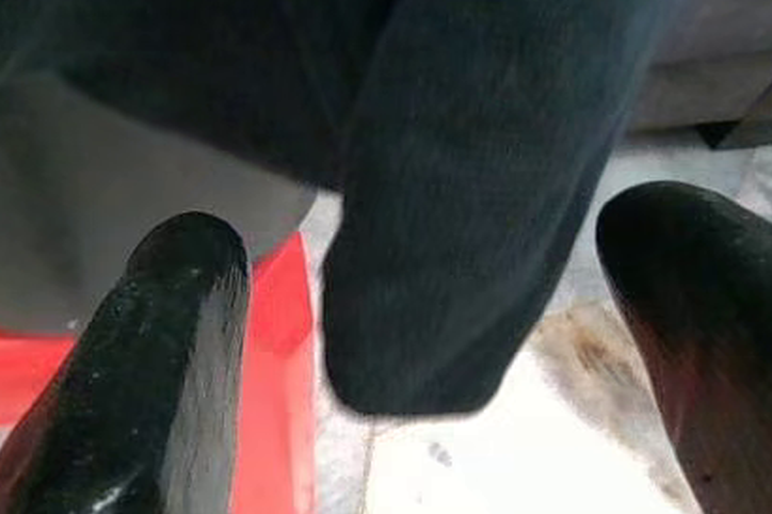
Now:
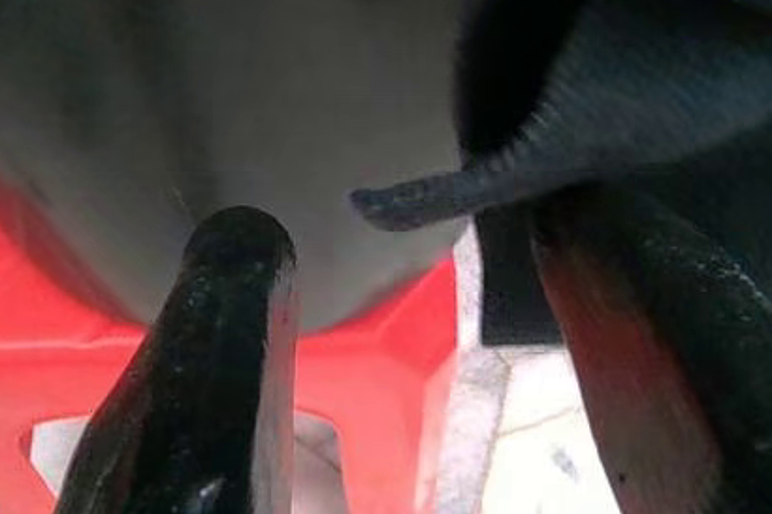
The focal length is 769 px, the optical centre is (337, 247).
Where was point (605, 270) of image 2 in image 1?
on the gripper
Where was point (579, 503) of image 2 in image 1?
[458, 491]
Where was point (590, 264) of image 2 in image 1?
on the gripper
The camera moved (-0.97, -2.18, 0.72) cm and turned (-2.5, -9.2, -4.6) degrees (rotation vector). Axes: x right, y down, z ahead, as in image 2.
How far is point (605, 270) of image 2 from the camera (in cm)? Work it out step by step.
In image 1: it moves with the camera, so can't triangulate
Depth by eye ≈ 7.7 cm
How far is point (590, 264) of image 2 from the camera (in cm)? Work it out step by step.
In image 1: it moves with the camera, so can't triangulate
Depth by eye ≈ 8.0 cm
